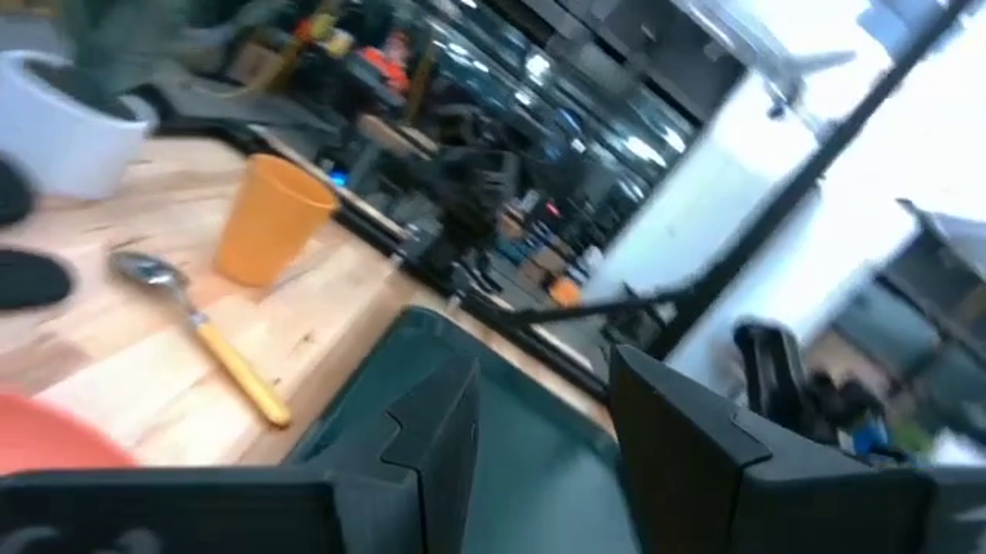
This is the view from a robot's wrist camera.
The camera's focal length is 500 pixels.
<question>Which side of centre would the cup appear on in a copy of this photo wrongly mirrored left-to-right once, right or left?</question>
<answer>Right.</answer>
<question>Is the cup most distant from the left or right edge of the photo?</question>
<answer>Right.</answer>
